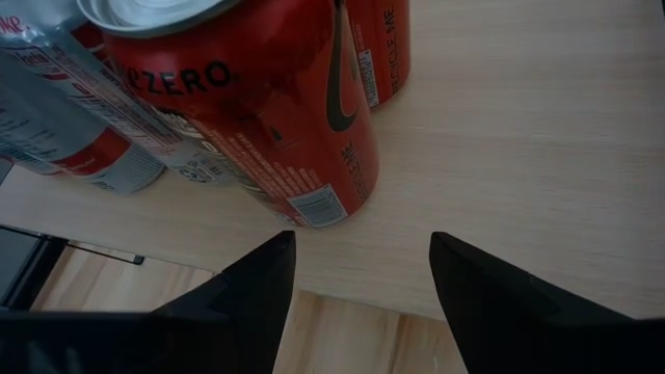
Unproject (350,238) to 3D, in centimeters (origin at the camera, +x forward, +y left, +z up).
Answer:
(16.7, -0.8, -2.4)

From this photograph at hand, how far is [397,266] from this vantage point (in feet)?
0.515

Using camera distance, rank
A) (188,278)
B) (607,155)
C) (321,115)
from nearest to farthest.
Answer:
(321,115)
(607,155)
(188,278)

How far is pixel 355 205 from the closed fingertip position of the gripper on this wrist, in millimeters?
42

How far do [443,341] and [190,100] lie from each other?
0.872 feet

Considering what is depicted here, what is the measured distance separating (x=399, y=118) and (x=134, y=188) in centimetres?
16.5

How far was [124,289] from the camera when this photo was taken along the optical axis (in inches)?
13.95

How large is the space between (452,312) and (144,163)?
0.185 metres

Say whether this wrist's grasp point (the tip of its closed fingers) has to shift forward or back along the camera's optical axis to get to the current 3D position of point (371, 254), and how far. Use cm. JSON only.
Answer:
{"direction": "forward", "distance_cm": 5.3}

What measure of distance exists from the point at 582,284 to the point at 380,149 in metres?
0.109

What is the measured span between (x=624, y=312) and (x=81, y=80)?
0.695 feet

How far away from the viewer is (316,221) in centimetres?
14.6

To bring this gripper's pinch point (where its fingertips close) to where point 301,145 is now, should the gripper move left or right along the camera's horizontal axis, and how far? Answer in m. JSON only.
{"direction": "left", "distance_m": 0.020}

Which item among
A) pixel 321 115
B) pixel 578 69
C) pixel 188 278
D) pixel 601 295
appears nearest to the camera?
pixel 321 115

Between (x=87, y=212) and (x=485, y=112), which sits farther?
(x=87, y=212)

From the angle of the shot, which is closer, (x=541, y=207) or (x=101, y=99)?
(x=101, y=99)

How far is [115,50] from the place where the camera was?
0.078 m

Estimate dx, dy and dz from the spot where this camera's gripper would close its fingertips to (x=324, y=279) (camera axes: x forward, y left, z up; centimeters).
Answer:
(5.2, 1.5, -2.4)

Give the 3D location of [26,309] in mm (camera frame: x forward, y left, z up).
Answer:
(367, 340, -131)

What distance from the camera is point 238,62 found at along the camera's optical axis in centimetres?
7.3

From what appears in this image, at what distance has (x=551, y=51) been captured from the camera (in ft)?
0.603

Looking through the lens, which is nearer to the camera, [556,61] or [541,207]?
[541,207]

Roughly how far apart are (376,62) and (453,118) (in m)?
0.058

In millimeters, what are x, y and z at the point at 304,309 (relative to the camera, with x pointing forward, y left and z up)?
(303, 27, -108)

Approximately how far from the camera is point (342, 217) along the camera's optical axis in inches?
5.90

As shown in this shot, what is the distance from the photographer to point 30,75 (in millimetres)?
130

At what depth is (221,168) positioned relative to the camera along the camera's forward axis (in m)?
0.164
